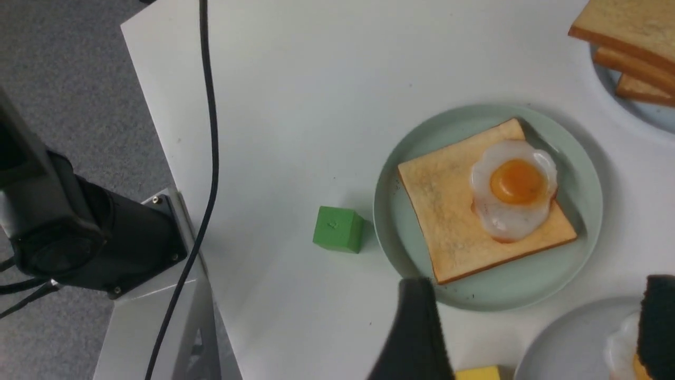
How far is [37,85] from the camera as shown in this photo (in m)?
2.001

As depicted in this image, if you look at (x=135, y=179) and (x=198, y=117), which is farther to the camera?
(x=135, y=179)

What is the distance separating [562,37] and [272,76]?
11.88 inches

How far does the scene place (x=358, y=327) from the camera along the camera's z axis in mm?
430

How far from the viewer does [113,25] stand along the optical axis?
195.8 cm

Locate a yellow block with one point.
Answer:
(477, 373)

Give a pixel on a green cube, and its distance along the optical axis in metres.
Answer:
(338, 229), 0.425 metres

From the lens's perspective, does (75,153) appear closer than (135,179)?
No

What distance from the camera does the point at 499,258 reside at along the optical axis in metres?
0.390

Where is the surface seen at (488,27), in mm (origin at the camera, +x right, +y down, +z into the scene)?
(140, -170, 477)

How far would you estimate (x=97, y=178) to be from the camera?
1.732 m

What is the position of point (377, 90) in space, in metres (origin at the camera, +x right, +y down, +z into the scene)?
(0.031, -0.112, 0.496)

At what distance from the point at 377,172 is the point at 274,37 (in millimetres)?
219

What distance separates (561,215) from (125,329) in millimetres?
439

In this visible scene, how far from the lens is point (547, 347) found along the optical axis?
37.3 cm

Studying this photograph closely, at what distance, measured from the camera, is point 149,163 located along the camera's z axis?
1681 millimetres

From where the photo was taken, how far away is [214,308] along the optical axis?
499mm

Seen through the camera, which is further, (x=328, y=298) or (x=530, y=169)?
(x=328, y=298)

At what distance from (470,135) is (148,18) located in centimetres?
46.2
